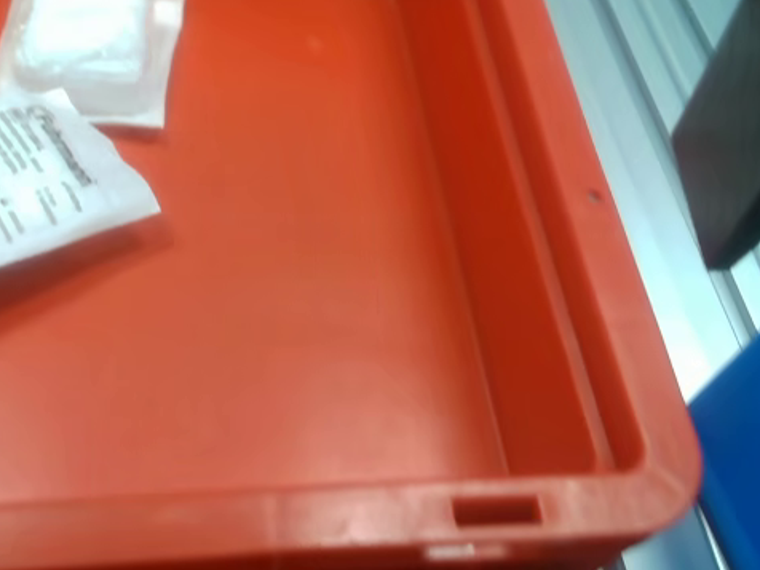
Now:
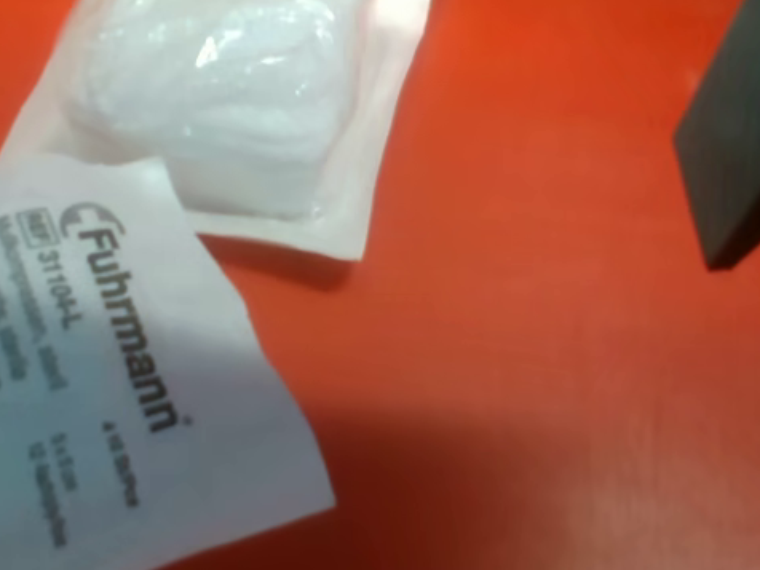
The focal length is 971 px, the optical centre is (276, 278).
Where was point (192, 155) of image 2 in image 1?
[77, 85]
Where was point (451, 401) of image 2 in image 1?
[208, 184]
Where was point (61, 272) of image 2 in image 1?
[31, 131]
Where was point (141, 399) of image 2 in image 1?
[75, 175]
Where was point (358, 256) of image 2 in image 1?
[161, 125]
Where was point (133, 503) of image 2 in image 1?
[80, 210]
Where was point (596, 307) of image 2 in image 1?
[270, 141]
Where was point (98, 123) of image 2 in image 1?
[31, 74]
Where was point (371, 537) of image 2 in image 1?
[179, 237]
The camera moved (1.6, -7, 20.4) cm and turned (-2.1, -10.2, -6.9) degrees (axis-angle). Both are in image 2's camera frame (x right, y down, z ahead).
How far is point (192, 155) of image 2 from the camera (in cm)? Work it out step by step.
In image 1: (77, 85)
Lens distortion: small
Without the rotation = (77, 85) rotated by (2.1, 10.2, 6.9) degrees = (278, 40)
Parallax in y = 40 - 155 = -115 px
Pixels from centre = 40 - 278 = -238 px
Depth = (focal length · move down - pixels from centre · move ahead) / parallax = (971 · (-7) - (-238) · 20.4) / (-115) = (-6797 - (-4855.2)) / (-115) = -1941.8 / (-115) = 16.9 cm
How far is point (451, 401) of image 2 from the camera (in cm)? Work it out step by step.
In image 1: (208, 184)
Lens distortion: small
Without the rotation = (208, 184) rotated by (2.1, 10.2, 6.9) degrees = (395, 150)
Parallax in y = 150 - 401 = -251 px
Pixels from centre = 150 - 278 = -128 px
Depth = (focal length · move down - pixels from centre · move ahead) / parallax = (971 · (-7) - (-128) · 20.4) / (-251) = (-6797 - (-2611.2)) / (-251) = -4185.8 / (-251) = 16.7 cm
